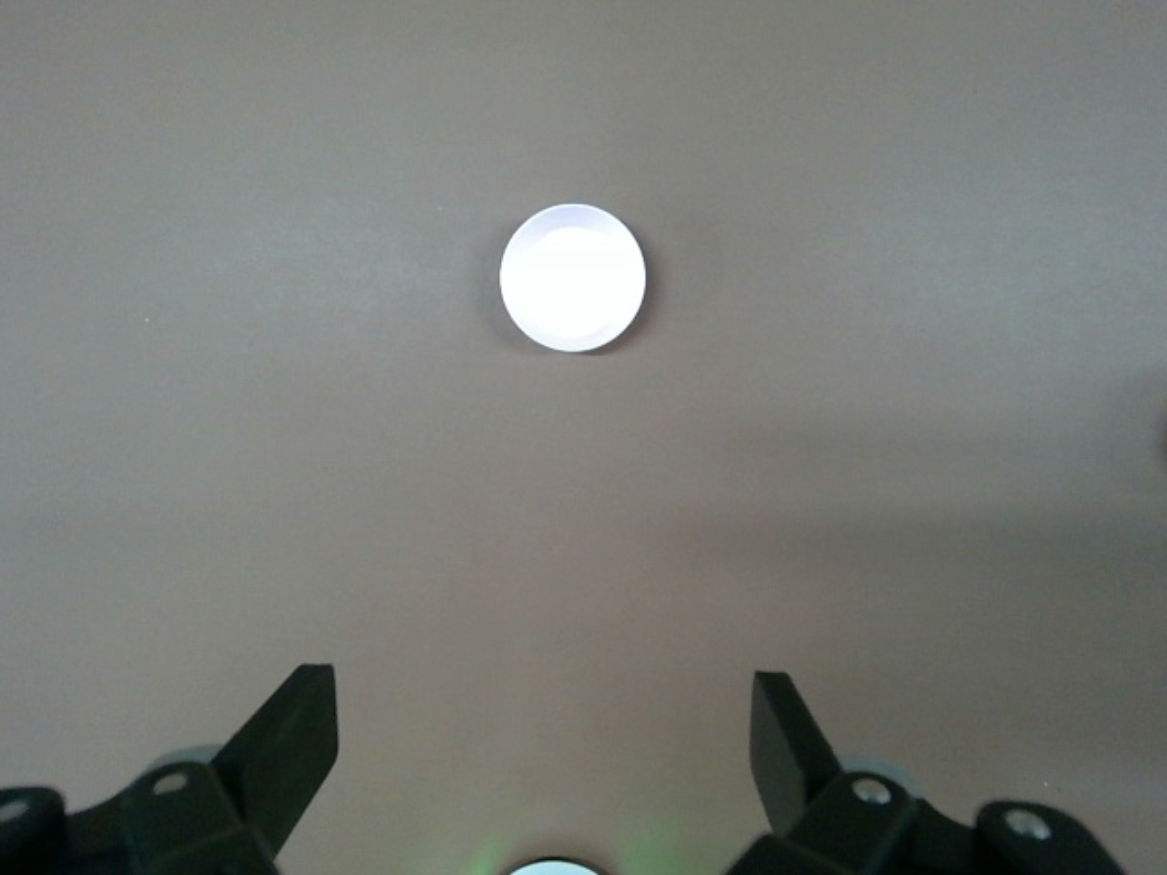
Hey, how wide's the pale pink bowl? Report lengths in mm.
126 millimeters

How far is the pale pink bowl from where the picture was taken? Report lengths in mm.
620 millimeters

